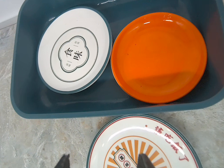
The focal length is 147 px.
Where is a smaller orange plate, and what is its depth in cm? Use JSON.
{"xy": [158, 57], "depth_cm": 25.7}
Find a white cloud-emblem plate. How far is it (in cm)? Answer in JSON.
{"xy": [73, 50], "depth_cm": 31.6}
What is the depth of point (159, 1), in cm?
29.1
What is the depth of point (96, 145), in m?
0.265
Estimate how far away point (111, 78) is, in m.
0.291
